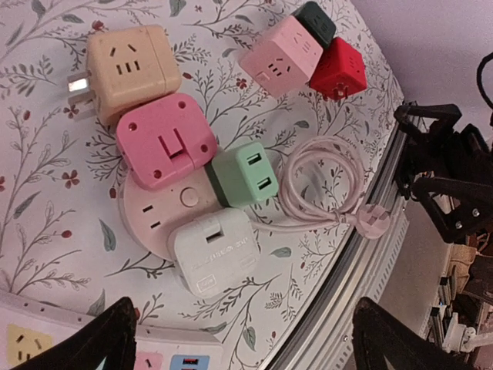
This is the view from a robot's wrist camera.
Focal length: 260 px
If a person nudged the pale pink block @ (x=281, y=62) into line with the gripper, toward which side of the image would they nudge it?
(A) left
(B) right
(A)

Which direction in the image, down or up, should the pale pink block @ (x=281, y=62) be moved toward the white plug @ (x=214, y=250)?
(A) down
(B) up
(A)

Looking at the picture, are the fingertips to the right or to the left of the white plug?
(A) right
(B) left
(A)

